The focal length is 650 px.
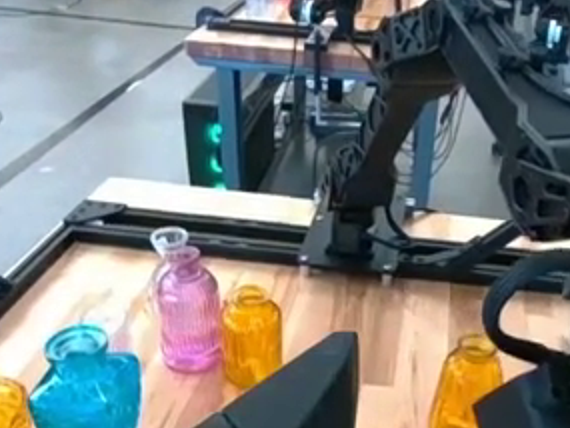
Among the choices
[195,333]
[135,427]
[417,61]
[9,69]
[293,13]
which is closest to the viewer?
[417,61]

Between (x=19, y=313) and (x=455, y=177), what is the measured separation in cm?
247.7

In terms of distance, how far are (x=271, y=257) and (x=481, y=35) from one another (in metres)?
0.49

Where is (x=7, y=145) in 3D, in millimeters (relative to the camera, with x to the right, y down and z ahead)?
(-1280, -318, 3413)

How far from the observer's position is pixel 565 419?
230 millimetres

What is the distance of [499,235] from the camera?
2.523ft

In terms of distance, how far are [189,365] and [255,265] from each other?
8.29 inches

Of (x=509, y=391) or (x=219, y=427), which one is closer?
(x=219, y=427)

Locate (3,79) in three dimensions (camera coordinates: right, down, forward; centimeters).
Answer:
(-159.6, -77.7, 422.3)

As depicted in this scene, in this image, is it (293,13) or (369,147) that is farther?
(293,13)

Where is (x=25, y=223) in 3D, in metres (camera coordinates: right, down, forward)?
(-0.978, 0.041, 2.760)

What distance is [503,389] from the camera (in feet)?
0.81

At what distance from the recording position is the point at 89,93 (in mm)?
4049

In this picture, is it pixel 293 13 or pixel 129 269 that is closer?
pixel 129 269

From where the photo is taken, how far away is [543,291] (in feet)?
2.61

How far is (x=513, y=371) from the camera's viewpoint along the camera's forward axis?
26.37 inches

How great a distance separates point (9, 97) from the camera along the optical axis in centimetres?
399.1

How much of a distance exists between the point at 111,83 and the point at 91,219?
3427mm

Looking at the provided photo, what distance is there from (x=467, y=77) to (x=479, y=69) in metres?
0.02

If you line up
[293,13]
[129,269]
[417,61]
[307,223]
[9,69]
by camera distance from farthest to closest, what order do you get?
[9,69] > [293,13] > [307,223] > [129,269] > [417,61]

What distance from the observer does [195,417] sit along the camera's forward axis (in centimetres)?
64.3

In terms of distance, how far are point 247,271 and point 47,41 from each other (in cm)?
457.3

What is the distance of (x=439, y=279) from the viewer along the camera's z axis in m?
0.82
